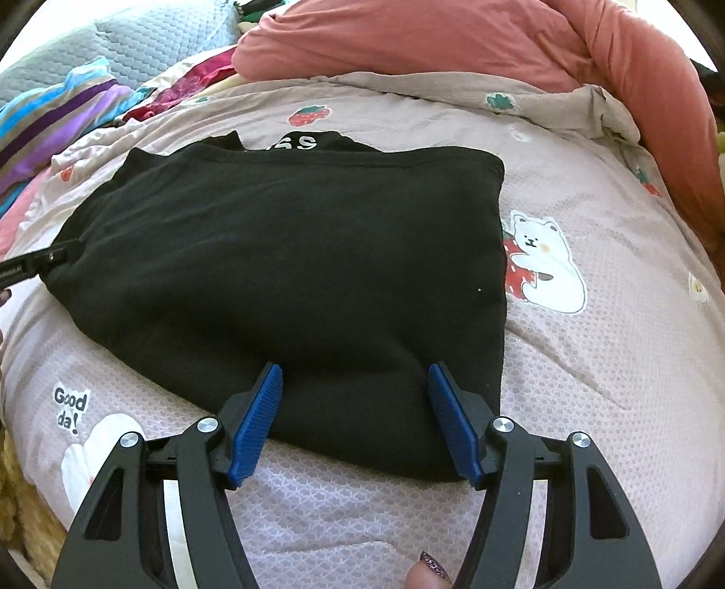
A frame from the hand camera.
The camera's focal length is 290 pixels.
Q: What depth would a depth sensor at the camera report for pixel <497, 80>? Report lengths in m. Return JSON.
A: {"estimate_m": 0.277}
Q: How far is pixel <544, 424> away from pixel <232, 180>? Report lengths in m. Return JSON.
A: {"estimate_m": 0.261}
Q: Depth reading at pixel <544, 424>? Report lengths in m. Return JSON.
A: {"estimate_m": 0.101}
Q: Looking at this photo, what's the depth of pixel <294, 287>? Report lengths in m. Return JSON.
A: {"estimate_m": 0.133}
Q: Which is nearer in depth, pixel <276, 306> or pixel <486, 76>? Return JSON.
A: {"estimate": "pixel <276, 306>"}
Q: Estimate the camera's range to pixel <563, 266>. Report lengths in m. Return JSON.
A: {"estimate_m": 0.158}
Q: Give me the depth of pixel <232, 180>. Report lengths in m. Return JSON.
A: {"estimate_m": 0.202}
